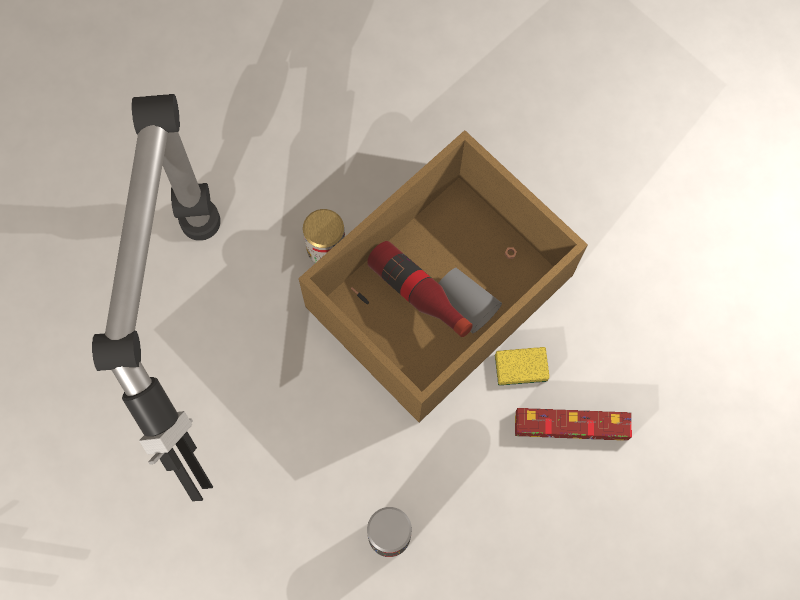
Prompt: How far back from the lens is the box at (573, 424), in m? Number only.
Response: 1.98

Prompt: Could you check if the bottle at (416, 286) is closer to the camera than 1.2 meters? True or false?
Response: false

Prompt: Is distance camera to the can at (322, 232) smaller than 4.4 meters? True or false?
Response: true

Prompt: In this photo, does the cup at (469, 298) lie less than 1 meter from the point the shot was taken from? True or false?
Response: false

